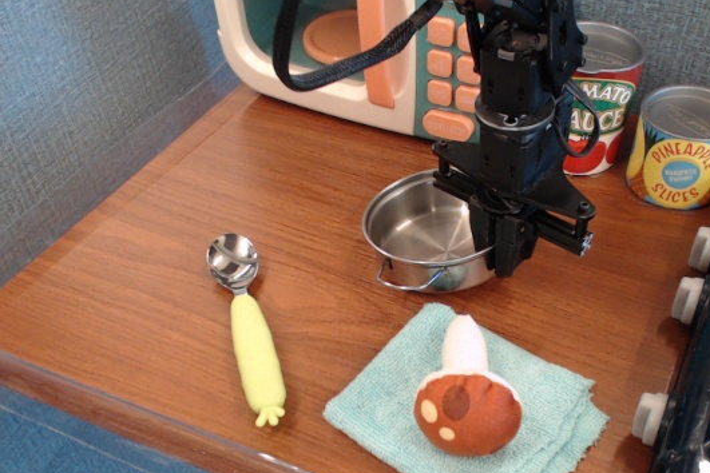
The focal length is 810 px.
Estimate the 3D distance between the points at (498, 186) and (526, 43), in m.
0.08
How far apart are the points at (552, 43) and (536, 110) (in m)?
0.04
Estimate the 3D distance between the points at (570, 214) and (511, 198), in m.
0.05
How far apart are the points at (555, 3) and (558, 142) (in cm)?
9.9
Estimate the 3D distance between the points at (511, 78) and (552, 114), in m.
0.03
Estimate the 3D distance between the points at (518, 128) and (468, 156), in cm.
6.1
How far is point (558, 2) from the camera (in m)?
0.35
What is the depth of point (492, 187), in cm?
43.6
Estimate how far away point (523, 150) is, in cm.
40.9
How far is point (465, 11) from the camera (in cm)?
37.2
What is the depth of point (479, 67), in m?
0.40
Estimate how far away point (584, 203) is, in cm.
42.3
